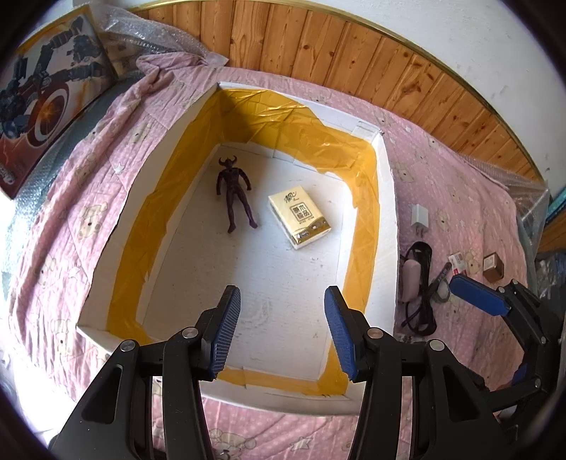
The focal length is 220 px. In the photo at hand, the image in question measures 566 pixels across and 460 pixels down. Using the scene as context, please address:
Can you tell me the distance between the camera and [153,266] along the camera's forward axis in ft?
0.710

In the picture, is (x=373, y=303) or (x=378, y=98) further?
(x=378, y=98)

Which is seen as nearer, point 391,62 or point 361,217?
point 361,217

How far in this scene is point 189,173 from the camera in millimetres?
254

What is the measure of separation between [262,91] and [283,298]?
25.4cm

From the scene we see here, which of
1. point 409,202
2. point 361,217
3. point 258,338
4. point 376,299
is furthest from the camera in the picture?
point 409,202

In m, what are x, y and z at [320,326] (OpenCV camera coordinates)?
(0.048, 0.110, 0.243)

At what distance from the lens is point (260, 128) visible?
284 mm

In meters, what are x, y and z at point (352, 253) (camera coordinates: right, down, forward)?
(0.086, 0.022, 0.249)

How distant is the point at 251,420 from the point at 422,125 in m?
0.779

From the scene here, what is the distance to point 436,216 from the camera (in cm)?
36.3

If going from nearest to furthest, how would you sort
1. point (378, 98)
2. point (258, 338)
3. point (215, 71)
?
point (258, 338) → point (215, 71) → point (378, 98)

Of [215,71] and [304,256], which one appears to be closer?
[304,256]

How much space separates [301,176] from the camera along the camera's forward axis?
12.95 inches

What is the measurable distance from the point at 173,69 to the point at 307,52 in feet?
1.146

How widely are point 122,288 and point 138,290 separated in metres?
0.033

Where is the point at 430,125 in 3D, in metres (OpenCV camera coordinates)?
(0.453, -0.331, 0.484)

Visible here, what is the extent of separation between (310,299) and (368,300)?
0.292 feet

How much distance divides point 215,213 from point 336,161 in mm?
190

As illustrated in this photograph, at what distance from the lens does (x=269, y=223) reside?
28.6 centimetres

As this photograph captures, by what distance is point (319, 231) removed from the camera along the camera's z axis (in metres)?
0.268

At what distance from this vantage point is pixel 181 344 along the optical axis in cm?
6.7

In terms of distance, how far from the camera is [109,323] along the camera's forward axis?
13.5 cm
